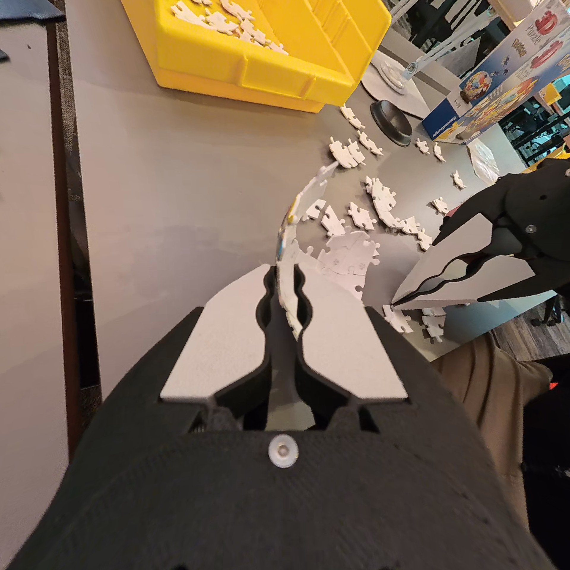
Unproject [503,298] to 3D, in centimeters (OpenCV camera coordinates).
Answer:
(17.3, 1.0, 18.9)

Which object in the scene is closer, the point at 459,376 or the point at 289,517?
the point at 289,517

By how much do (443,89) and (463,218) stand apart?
0.724 metres

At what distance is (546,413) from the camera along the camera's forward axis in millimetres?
283

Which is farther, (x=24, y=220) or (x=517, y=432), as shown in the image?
(x=517, y=432)

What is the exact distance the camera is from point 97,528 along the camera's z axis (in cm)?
4.0

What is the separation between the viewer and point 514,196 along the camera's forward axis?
0.181 metres

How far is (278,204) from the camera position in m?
0.216

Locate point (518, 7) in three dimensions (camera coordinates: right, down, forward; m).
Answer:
(0.351, -0.417, 0.360)

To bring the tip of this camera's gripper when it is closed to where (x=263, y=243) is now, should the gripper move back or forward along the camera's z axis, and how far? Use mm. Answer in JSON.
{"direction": "forward", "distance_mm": 51}

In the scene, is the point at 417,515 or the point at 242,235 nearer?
the point at 417,515

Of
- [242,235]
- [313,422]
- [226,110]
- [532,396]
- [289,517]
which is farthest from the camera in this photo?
[532,396]

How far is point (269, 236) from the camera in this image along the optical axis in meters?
0.199

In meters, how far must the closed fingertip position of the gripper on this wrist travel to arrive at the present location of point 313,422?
0.107

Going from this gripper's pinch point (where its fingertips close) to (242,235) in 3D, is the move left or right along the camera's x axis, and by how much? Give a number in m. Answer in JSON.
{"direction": "left", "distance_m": 0.034}

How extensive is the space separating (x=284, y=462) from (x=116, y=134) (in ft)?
0.719

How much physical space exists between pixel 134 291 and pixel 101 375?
4.6 cm

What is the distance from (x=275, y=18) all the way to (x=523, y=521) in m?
0.617

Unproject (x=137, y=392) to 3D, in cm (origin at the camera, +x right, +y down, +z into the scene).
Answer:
(-3.9, 2.9, 6.4)

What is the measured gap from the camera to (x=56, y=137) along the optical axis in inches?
6.34

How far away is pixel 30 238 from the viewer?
0.134 meters

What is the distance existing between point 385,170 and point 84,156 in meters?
0.335

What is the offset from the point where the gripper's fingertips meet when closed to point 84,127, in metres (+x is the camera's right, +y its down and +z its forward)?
(-0.133, -0.094, 0.015)

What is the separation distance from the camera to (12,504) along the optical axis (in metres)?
0.100

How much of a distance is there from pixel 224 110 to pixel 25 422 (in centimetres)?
26.3

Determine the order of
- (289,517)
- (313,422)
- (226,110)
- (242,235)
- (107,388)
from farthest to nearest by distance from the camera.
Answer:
(226,110), (242,235), (313,422), (107,388), (289,517)

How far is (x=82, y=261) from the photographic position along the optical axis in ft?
0.482
